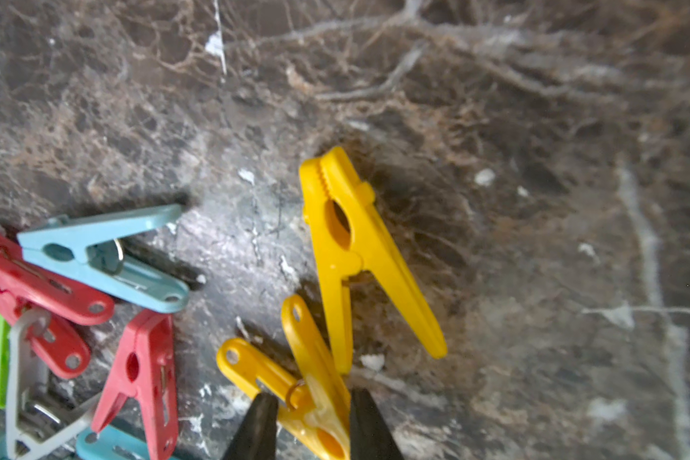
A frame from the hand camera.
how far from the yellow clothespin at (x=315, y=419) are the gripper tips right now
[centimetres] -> 0.3 cm
